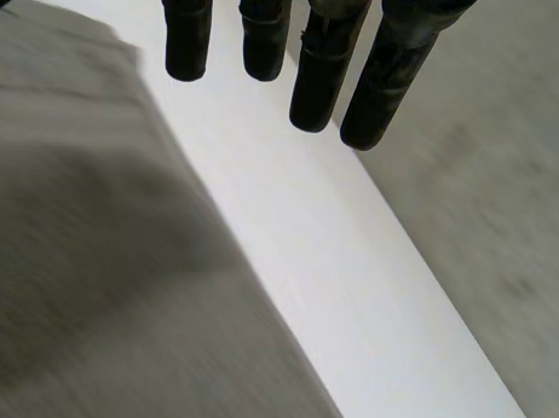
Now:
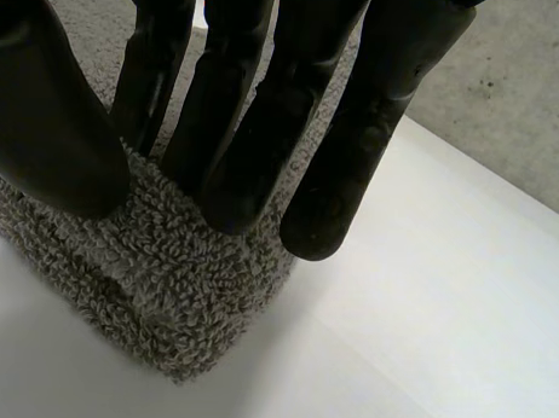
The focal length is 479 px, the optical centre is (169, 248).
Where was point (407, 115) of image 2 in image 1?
[436, 276]
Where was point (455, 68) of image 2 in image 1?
[500, 255]
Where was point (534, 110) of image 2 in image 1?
[557, 330]
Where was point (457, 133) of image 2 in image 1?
[476, 315]
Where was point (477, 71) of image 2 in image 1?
[519, 269]
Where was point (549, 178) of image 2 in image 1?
[544, 398]
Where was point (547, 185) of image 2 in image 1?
[538, 403]
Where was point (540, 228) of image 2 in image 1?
out of view
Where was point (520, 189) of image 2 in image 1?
[512, 394]
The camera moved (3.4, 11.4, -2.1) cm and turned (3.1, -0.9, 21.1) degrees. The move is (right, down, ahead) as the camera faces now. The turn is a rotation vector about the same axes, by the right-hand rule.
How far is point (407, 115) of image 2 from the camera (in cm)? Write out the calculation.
Same point in image 1: (436, 276)
Lens distortion: small
Corrected for the turn = (436, 276) rotated by (-3.1, 0.9, -21.1) degrees = (442, 201)
Parallax in y = 201 − 115 = 86 px
Pixels from centre = 201 − 248 = -47 px
Depth = (focal length × move down − pixels from centre × move ahead) ÷ parallax = (479 × 11.4 − (-47) × (-2.1)) ÷ 86 = (5460.6 − 98.7) ÷ 86 = 5361.9 ÷ 86 = 62.3 cm
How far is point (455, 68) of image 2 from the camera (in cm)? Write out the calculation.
Same point in image 1: (500, 255)
Lens distortion: small
Corrected for the turn = (500, 255) rotated by (-3.1, 0.9, -21.1) degrees = (494, 159)
Parallax in y = 159 − 68 = 91 px
Pixels from centre = 159 − 248 = -89 px
Depth = (focal length × move down − pixels from centre × move ahead) ÷ parallax = (479 × 11.4 − (-89) × (-2.1)) ÷ 91 = (5460.6 − 186.9) ÷ 91 = 5273.7 ÷ 91 = 58.0 cm
